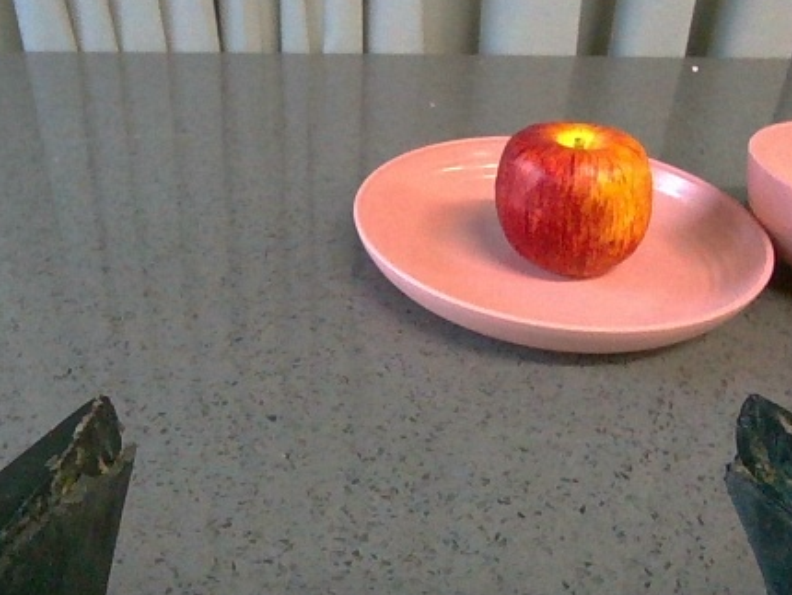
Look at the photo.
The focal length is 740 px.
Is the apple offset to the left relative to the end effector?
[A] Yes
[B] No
[B]

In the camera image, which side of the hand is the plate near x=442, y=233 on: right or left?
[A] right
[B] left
[A]

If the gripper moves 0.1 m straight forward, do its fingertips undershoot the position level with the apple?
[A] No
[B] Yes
[B]

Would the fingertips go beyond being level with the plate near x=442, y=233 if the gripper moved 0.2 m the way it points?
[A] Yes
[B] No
[B]

